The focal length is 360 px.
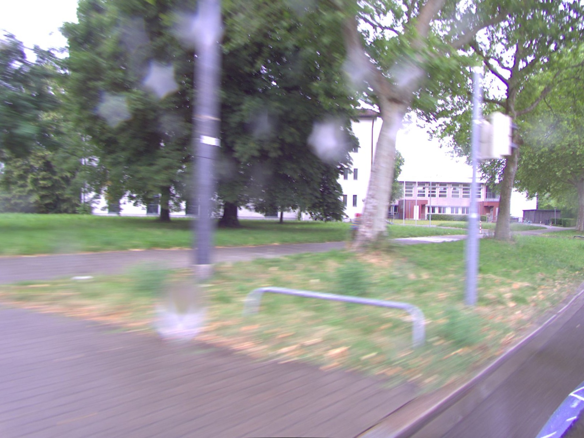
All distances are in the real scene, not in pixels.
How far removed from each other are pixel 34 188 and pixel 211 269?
39.5m

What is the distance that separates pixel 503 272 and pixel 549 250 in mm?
7332

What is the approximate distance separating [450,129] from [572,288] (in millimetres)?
16849

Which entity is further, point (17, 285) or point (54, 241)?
point (54, 241)

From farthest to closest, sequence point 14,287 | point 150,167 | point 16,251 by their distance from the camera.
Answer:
1. point 150,167
2. point 16,251
3. point 14,287

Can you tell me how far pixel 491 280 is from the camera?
23.8ft

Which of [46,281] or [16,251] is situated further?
[16,251]

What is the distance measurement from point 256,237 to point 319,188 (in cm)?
845

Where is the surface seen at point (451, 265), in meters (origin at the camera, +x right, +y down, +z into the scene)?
(3.58, 1.00, 8.15)

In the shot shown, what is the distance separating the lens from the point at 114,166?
1537 cm

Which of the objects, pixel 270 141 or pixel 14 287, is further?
pixel 270 141

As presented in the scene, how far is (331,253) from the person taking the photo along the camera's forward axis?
8.42 meters

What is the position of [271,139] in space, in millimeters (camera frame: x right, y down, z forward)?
(-826, -3124, 14721)

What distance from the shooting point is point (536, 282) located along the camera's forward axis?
7.49 metres

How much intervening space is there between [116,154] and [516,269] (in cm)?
1536

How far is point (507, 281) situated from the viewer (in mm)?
7138

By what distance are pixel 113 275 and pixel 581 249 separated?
55.7 ft

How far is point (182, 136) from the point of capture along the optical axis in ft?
45.8

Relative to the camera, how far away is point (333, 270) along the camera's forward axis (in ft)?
23.6

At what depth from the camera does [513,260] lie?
1005cm

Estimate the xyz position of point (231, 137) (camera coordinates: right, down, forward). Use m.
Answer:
(-2.36, -3.05, 14.00)

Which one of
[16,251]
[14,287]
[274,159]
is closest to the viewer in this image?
[14,287]

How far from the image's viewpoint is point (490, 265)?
8918 mm
